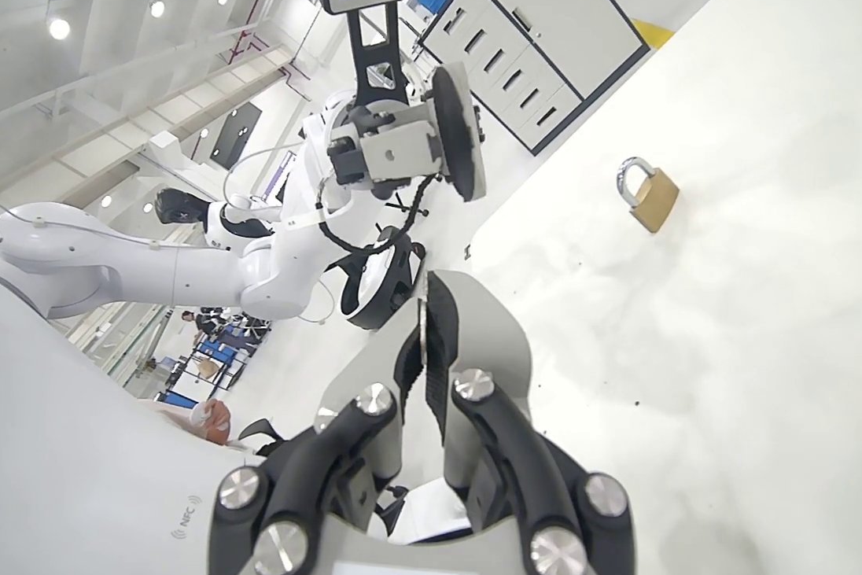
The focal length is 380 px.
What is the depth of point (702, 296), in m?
0.26
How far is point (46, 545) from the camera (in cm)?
26.9
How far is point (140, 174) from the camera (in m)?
4.30
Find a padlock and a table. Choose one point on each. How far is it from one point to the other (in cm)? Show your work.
Padlock: at (648, 194), depth: about 31.1 cm
Table: at (764, 310), depth: about 22.3 cm
Gap across the image: about 9.5 cm
Depth gap = 31.1 - 22.3 = 8.8 cm
Distance = sqrt(gap across the image^2 + depth gap^2) = sqrt(9.5^2 + 8.8^2) = 12.9 cm
